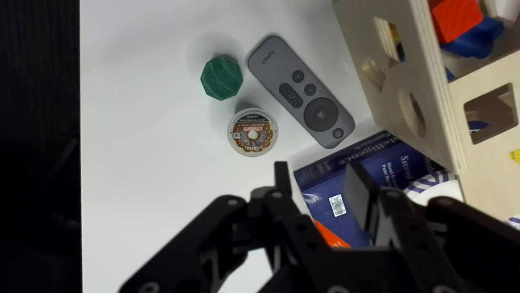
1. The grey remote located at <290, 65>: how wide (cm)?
4.7 cm.
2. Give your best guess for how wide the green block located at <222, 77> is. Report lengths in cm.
3.9 cm.
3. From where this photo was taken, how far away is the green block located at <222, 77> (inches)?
10.9 in.
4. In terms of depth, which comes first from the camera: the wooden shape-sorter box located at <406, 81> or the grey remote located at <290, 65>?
The wooden shape-sorter box.
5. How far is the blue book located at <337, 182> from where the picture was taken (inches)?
12.5 in.
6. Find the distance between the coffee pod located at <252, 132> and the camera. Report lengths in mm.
291 mm.
